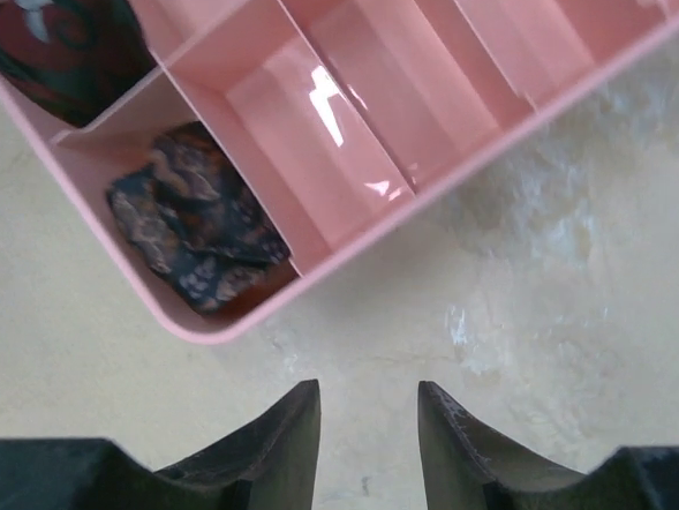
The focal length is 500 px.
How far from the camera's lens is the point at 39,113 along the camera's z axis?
23.7 centimetres

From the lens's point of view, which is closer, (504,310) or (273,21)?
(273,21)

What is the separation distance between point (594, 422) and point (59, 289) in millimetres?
339

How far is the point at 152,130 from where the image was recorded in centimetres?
26.4

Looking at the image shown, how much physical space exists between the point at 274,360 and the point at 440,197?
14.0cm

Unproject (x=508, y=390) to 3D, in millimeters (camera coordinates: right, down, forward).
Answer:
(99, 79, 285)

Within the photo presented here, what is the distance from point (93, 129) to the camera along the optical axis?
23.9 cm

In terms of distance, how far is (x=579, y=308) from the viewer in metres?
0.273

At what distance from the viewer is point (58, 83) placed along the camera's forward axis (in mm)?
236

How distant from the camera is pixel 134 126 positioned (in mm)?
252

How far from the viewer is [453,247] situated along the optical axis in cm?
28.2

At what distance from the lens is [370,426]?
30.3 cm

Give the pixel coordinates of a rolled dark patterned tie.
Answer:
[194,219]

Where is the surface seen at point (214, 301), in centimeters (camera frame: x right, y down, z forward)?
(-5.2, 2.0, 21.4)

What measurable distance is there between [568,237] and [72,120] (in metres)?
0.261

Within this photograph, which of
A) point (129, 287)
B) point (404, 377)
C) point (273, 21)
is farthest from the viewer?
point (129, 287)

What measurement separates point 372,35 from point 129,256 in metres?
0.172

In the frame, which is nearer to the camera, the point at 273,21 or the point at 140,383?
the point at 273,21
